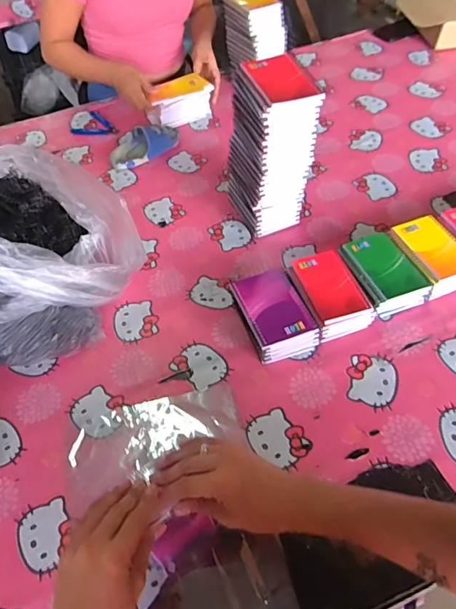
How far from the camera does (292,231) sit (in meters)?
0.906

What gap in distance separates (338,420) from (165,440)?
0.252m

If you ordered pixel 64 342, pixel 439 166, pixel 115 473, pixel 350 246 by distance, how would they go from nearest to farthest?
1. pixel 115 473
2. pixel 64 342
3. pixel 350 246
4. pixel 439 166

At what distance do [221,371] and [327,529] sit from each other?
1.026 feet

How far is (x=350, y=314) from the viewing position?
734 millimetres

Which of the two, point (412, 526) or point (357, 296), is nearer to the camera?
point (412, 526)

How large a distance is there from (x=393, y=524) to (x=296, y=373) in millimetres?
296

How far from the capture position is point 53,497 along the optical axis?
2.033ft

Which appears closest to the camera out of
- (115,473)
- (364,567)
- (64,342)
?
(364,567)

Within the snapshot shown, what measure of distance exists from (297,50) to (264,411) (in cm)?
110.4

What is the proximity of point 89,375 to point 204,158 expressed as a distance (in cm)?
58.9

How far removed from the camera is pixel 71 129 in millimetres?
1159

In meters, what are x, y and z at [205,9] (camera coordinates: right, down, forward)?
(-0.063, -0.811, 1.249)

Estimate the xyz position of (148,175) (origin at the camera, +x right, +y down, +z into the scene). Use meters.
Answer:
(-0.181, -0.292, 1.027)

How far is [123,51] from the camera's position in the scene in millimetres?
1170

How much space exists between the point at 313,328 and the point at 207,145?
60.6 cm

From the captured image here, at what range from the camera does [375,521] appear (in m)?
0.455

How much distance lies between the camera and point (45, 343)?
720 mm

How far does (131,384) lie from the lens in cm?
71.8

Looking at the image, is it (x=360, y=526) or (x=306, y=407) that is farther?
(x=306, y=407)

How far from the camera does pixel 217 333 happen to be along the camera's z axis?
769mm

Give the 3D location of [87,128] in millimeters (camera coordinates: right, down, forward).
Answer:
(-365, -454, 1159)

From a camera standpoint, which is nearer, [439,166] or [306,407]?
[306,407]
